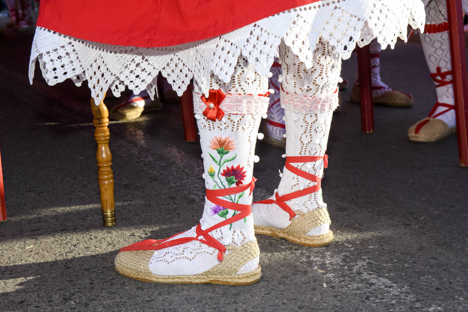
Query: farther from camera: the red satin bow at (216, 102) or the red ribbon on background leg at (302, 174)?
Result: The red ribbon on background leg.
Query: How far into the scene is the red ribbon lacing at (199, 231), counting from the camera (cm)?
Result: 126.7 centimeters.
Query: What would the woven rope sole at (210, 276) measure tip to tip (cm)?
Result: 24.9 centimeters.
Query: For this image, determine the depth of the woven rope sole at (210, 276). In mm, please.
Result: 1252 millimeters.
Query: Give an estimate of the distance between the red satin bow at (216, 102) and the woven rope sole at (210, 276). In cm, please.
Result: 31.3 centimeters.
